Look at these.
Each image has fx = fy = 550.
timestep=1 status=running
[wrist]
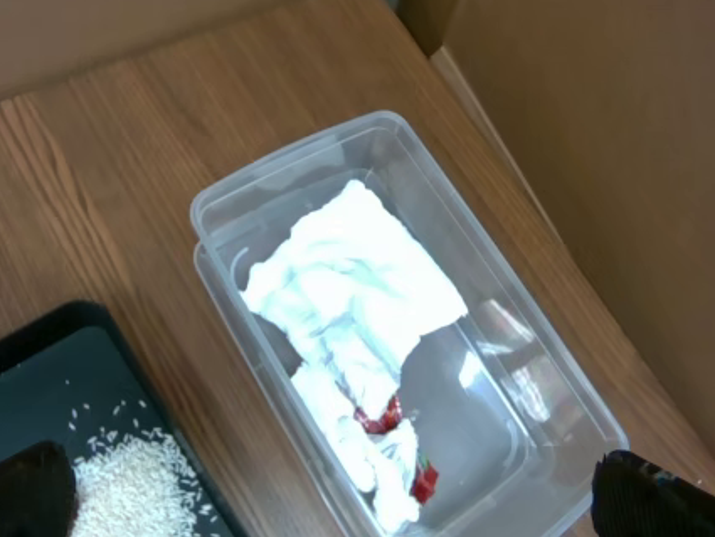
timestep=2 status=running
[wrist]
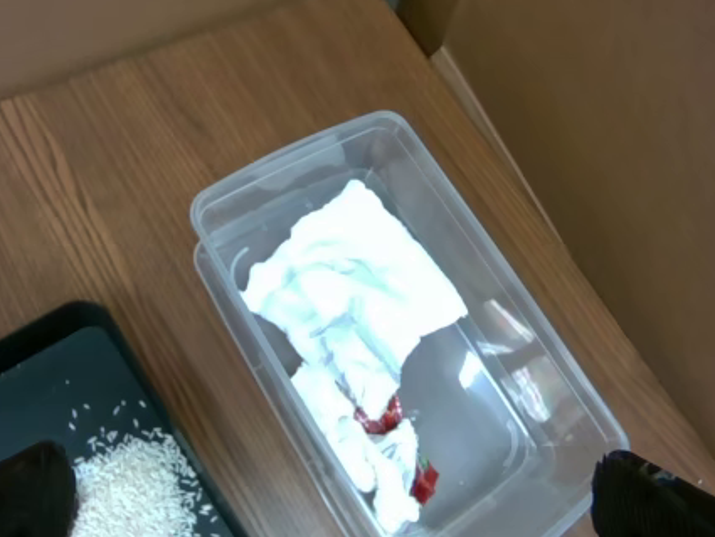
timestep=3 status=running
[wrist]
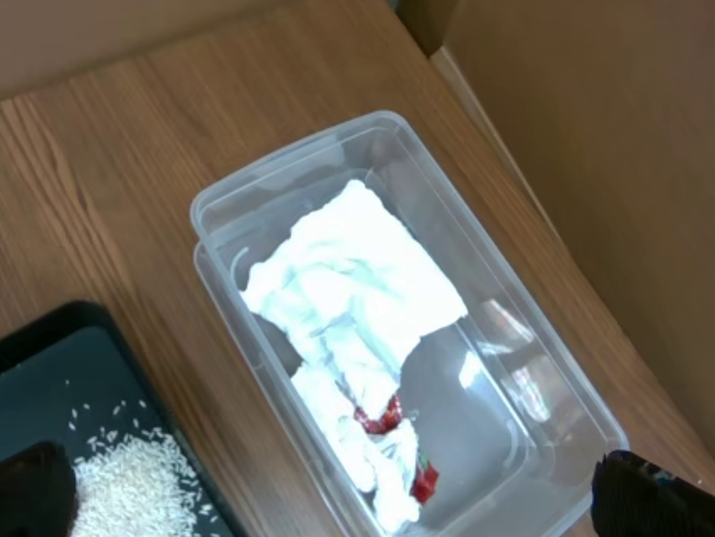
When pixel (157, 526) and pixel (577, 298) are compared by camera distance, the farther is pixel (577, 298).
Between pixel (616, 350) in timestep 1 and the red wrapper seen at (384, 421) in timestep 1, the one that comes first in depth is the red wrapper seen at (384, 421) in timestep 1.
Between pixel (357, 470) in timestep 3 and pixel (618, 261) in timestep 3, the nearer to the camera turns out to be pixel (357, 470) in timestep 3.
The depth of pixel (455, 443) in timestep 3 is 0.458 meters.
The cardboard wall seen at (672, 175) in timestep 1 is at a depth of 0.442 meters.
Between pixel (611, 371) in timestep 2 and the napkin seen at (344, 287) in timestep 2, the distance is 0.273 meters.
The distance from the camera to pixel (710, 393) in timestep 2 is 0.494 meters.
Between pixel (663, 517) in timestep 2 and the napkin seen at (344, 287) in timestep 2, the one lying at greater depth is the napkin seen at (344, 287) in timestep 2.
